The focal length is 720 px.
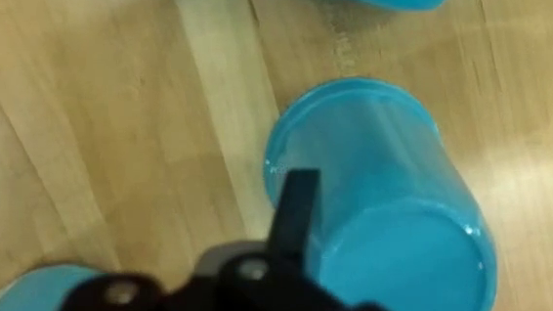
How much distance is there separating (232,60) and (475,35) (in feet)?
0.336

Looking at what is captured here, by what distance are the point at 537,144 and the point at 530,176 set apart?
0.049ft

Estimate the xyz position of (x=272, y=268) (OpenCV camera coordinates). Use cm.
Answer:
(0.0, 1.8, 11.5)

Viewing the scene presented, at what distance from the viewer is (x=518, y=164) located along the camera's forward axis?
306mm

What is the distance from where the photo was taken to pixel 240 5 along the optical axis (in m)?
0.291

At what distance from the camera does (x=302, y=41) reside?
0.294 metres

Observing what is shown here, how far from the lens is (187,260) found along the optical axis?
313mm

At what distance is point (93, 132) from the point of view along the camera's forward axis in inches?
11.87

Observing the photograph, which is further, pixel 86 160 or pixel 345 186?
pixel 86 160

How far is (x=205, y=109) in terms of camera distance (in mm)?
300

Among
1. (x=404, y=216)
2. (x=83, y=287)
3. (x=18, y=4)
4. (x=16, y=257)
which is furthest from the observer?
(x=16, y=257)

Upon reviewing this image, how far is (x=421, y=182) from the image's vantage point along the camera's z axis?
195mm

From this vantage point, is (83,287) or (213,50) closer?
(83,287)

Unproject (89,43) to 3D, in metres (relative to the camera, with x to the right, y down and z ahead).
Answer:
(-0.072, -0.044, 0.294)

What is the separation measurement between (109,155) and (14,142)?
3.6 centimetres

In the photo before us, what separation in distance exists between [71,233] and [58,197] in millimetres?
16

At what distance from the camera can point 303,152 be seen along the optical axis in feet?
0.829
